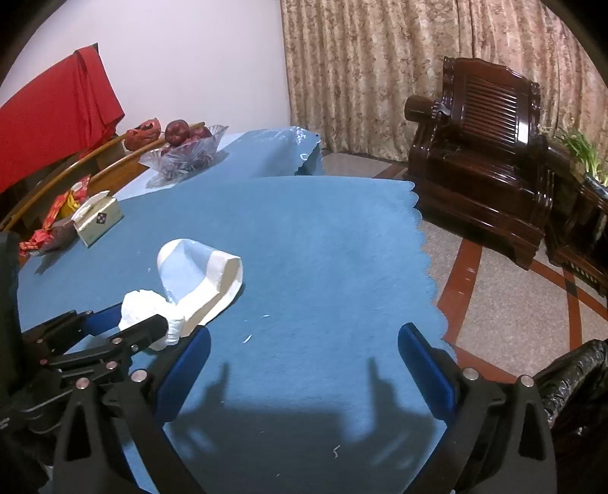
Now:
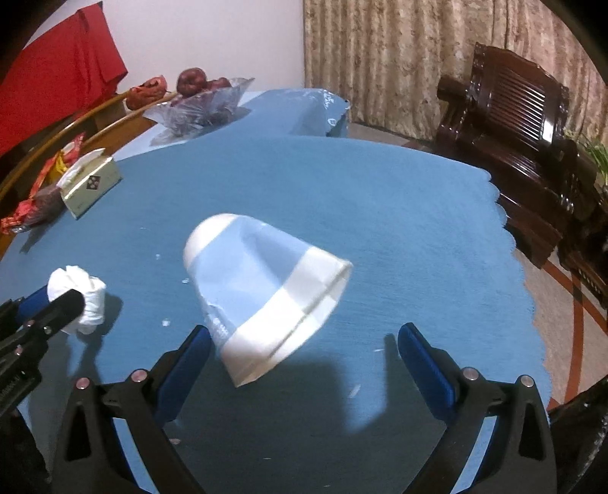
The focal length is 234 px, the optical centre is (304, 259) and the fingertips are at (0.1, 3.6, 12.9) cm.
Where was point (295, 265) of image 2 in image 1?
[207, 263]
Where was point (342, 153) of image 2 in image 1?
[287, 186]
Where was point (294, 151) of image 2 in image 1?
[251, 188]
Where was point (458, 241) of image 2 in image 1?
[356, 243]
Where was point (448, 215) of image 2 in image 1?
[355, 224]
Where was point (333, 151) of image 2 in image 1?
[280, 185]
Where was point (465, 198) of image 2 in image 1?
[378, 208]
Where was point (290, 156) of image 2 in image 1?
[245, 196]
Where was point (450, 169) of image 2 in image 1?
[369, 186]
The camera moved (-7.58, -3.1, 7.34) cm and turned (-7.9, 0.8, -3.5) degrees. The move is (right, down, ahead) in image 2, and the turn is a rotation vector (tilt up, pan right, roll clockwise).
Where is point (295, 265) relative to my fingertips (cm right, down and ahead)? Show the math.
In image 1: (207, 263)
Lens distortion: too large to triangulate
Depth by eye ≈ 11.2 cm
Right of the camera = (x − centre x) × depth / focal length = (295 − 304) × 11.2 / 234 = -0.4 cm
Down from the camera = (y − centre y) × depth / focal length = (265 − 259) × 11.2 / 234 = 0.3 cm
Offset = (right, down, depth) − fingertips = (-0.4, 0.3, 11.2) − (0.1, 3.6, 12.9) = (-0.5, -3.3, -1.7) cm
Is that point where the fingertips would close? no
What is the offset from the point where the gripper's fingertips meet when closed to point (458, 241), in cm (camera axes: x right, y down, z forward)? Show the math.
In image 1: (356, 243)
Lens distortion: too large to triangulate
Depth by eye ≈ 16.4 cm
Right of the camera ≈ 12.9 cm
Down from the camera ≈ -1.5 cm
Offset = (right, down, depth) − fingertips = (12.9, -1.5, 16.4) − (0.1, 3.6, 12.9) = (12.8, -5.1, 3.5) cm
Is that point where the fingertips would close? no
